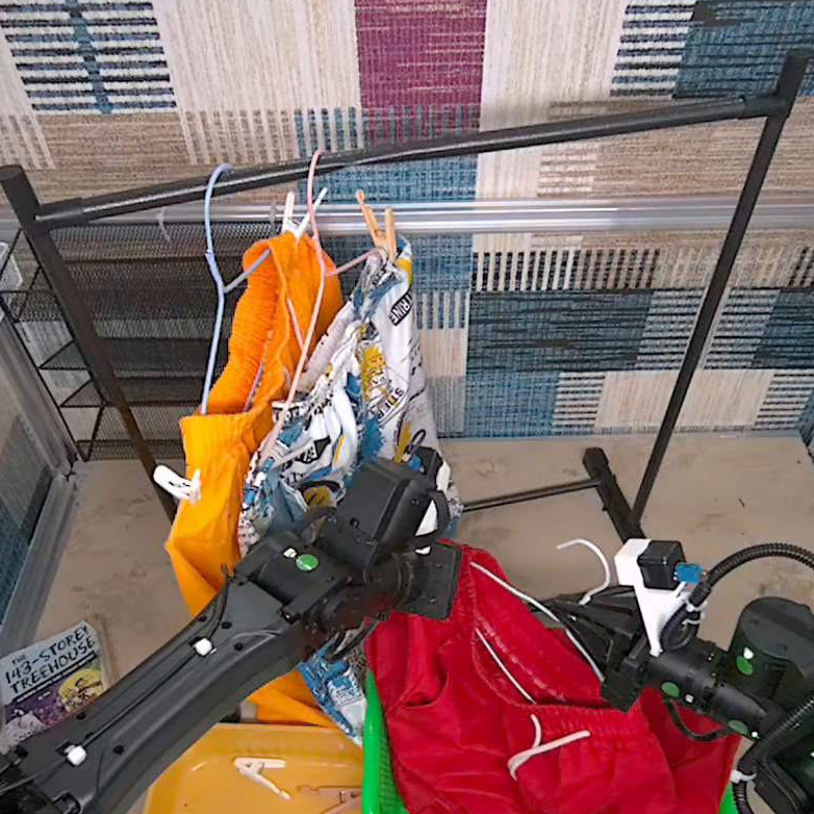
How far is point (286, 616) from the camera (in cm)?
52.2
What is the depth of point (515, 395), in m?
1.214
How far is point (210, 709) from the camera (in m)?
0.501
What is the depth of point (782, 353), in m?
1.158
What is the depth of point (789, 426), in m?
1.268
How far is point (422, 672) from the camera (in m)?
0.807
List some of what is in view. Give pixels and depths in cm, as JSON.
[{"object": "black clothes rack", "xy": [41, 205], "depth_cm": 58.7}, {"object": "blue wire hanger", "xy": [224, 288], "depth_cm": 65.4}, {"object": "black wire shoe shelf", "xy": [134, 279], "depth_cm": 104.3}]
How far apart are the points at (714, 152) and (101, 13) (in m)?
0.680
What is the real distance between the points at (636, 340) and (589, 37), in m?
0.431
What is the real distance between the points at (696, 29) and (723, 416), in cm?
58.7
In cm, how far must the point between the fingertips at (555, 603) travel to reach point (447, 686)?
15.5
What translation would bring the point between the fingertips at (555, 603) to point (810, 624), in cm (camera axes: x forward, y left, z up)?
-15.3, -15.8, 0.1
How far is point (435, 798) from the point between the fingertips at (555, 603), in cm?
26.3
